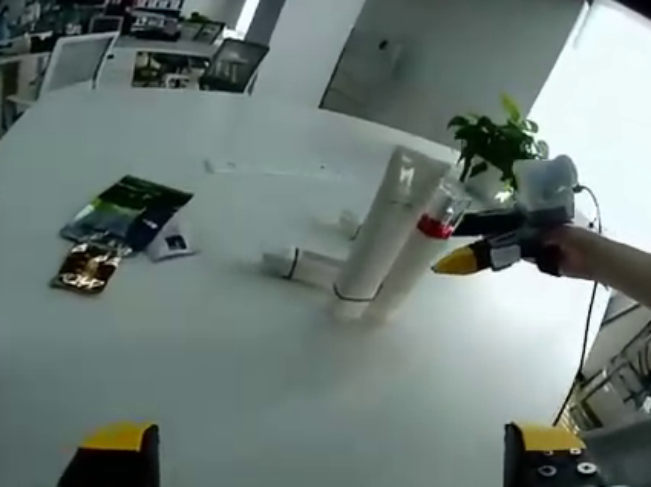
* **3D distance between the point at [134, 290] and the point at [480, 52]:** 308.1 cm.
* **depth to the point at [480, 52]:** 227.1 cm.
* **distance from camera to the point at [437, 460]:** 22.6 cm.
* **the point at [161, 228] depth from viewpoint:** 34.1 cm.
* **closest between the point at [558, 469] and the point at [250, 37]:** The point at [558, 469].
* **Distance (the point at [250, 37], the point at [437, 460]):** 327.7 cm.
* **viewer distance to the point at [134, 290]:** 26.6 cm.
* **camera-to-point at [383, 337] distance:** 33.2 cm.
